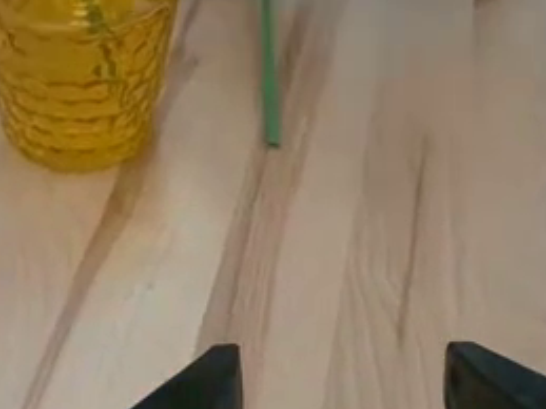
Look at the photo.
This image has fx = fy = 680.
Prompt: Tell me the distance from the viewpoint to the yellow vase near [70, 22]. Measure in cm. Round it.
Response: About 21 centimeters

Prompt: Give me the depth of pixel [81, 30]. Measure in cm. Round it.
Response: About 21 centimeters

Prompt: Let me know the depth of pixel [388, 230]. Measure in cm. Round it.
Response: About 28 centimeters

Prompt: From where this photo was taken, how far away is pixel [127, 100] (cm)? Round it.
Response: About 24 centimeters

Prompt: I'd like the distance from the camera to pixel [302, 66]. Measure in cm. Round it.
Response: About 33 centimeters

Prompt: Depth of pixel [325, 47] from the viewer (cm)? Round it.
Response: About 34 centimeters

Prompt: Find the distance between pixel [329, 15] and the camera. Measure in cm. Round it.
Response: About 35 centimeters

Prompt: How far off is pixel [294, 3] from whoever took this picture (cm)? Round it.
Response: About 35 centimeters

